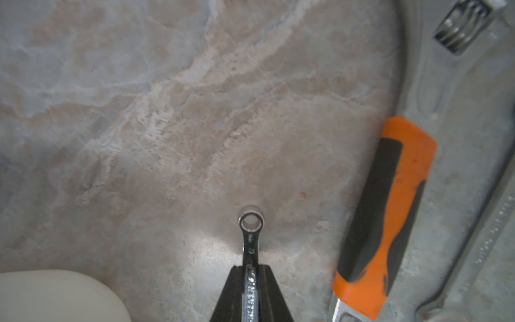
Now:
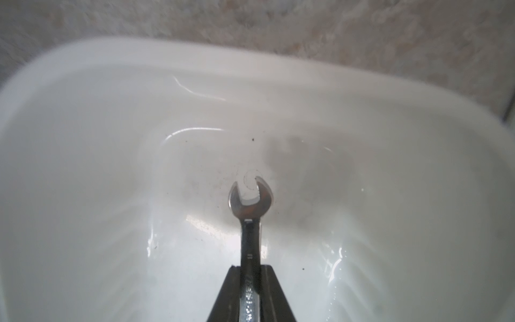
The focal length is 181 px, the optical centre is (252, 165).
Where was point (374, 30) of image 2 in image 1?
[88, 212]
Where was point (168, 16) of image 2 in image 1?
out of view
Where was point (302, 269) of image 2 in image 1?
out of view
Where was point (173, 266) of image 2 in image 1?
out of view
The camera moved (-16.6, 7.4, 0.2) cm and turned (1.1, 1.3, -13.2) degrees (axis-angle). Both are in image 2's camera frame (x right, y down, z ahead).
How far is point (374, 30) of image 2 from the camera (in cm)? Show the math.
In image 1: (88, 212)
Lens distortion: small, but non-square pixels can throw off triangulation
Estimated depth ≈ 9.9 cm
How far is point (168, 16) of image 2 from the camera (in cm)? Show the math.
In image 1: out of view, so can't triangulate
Estimated depth ≈ 10.2 cm
